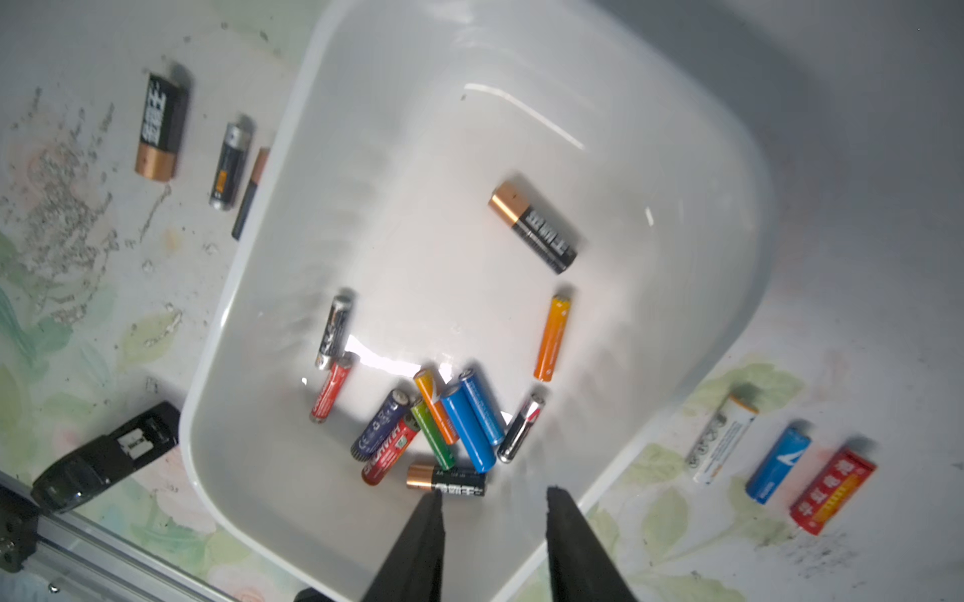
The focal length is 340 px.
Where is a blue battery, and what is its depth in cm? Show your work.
Location: (788, 450)
Edges: (753, 499), (800, 433)
Apparent span = √((800 − 753)² + (499 − 433)²) = 81 px
Actual span ≈ 4.3 cm
Distance = focal length × actual span / apparent span = 340 × 4.3 / 81 = 18.0 cm
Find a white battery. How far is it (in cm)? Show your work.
Location: (734, 417)
Edges: (693, 477), (743, 403)
Apparent span = √((743 − 693)² + (477 − 403)²) = 89 px
Actual span ≈ 4.7 cm
Distance = focal length × actual span / apparent span = 340 × 4.7 / 89 = 18.0 cm
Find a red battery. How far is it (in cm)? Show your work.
Location: (845, 473)
Edges: (799, 525), (860, 456)
Apparent span = √((860 − 799)² + (525 − 456)²) = 92 px
Actual span ≈ 4.7 cm
Distance = focal length × actual span / apparent span = 340 × 4.7 / 92 = 17.4 cm
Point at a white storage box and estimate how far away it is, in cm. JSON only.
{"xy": [447, 97], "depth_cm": 16.7}
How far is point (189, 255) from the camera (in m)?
0.208
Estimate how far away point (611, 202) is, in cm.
16.8
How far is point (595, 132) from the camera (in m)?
0.161
